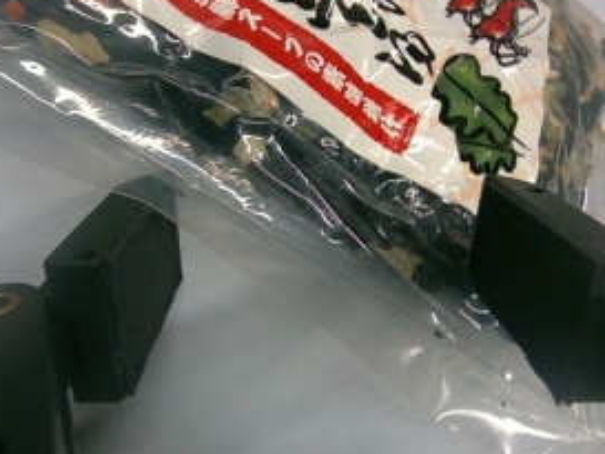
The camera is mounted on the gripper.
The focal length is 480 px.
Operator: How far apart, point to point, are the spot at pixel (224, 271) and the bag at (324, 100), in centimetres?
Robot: about 4.3 centimetres
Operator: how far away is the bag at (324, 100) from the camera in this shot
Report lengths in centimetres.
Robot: about 10.6 centimetres
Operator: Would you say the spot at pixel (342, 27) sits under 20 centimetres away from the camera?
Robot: yes
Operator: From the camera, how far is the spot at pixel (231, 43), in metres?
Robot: about 0.101 metres
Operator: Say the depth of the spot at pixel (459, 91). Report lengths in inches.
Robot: about 4.9 inches
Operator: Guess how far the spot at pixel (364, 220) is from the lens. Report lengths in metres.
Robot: about 0.104 metres
